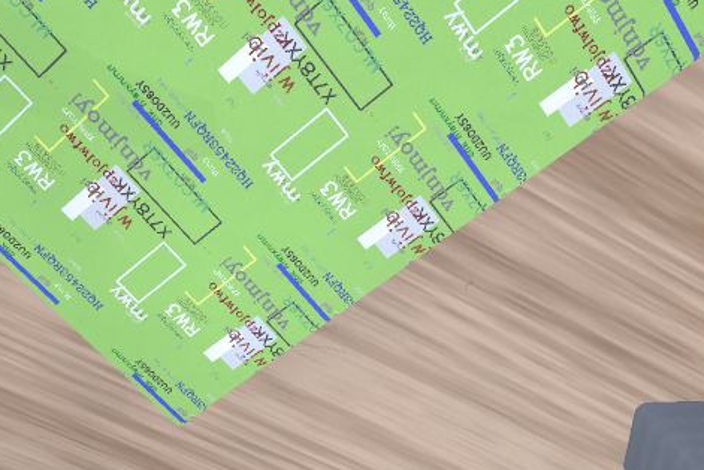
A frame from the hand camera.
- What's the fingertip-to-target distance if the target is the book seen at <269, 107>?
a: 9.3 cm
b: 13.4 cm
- a: 9.3 cm
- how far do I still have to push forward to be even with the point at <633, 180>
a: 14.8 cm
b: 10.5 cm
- b: 10.5 cm
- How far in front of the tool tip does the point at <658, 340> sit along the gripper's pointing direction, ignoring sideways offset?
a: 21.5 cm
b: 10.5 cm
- b: 10.5 cm
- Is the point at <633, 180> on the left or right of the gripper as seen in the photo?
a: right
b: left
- a: right
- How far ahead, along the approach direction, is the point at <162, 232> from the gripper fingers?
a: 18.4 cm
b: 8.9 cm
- b: 8.9 cm
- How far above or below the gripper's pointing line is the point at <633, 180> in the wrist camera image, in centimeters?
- up: 0.8 cm
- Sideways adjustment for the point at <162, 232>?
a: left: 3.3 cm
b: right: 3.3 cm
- a: left: 3.3 cm
